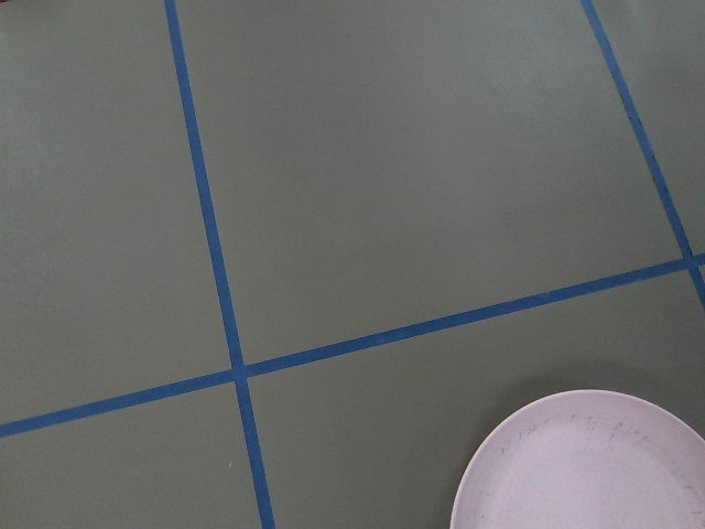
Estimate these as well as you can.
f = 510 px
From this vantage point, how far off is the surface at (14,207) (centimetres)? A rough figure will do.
44 cm.
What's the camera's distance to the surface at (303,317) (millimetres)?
424 mm.
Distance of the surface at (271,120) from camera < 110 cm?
Yes.
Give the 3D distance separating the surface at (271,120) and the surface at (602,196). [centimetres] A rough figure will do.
30 cm.
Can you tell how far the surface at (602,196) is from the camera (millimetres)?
454 mm.
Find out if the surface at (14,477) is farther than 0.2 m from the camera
Yes.
